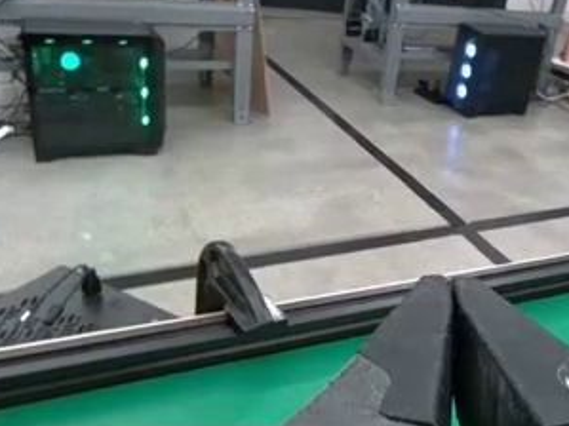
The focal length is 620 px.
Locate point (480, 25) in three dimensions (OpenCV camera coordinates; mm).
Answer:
(995, -956, 2998)

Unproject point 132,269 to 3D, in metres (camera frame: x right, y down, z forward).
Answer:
(-0.390, 0.147, 1.719)

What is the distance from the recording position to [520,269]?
415 millimetres

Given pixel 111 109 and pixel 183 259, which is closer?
pixel 183 259

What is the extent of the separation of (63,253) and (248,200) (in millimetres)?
588

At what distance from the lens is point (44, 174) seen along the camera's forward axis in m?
2.224

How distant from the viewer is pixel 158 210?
2022mm

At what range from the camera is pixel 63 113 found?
89.62 inches

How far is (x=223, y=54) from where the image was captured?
284.0 cm

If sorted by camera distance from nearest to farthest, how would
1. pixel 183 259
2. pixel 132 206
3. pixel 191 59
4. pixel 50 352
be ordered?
pixel 50 352
pixel 183 259
pixel 132 206
pixel 191 59

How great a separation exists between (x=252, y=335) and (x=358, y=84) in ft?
10.498

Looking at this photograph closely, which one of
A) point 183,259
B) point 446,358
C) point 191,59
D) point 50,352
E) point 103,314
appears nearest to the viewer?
point 446,358

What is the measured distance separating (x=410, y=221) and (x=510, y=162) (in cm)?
81.7

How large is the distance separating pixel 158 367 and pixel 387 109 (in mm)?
2877

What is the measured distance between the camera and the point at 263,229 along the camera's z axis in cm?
194.6

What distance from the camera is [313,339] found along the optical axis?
353mm

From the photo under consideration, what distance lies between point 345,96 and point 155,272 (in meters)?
1.817

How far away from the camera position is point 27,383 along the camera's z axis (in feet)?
1.019

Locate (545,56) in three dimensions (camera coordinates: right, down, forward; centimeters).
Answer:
(140.6, -85.2, 313.4)

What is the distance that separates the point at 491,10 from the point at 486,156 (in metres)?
1.035

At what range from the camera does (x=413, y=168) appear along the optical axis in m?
2.435

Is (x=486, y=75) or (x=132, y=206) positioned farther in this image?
(x=486, y=75)
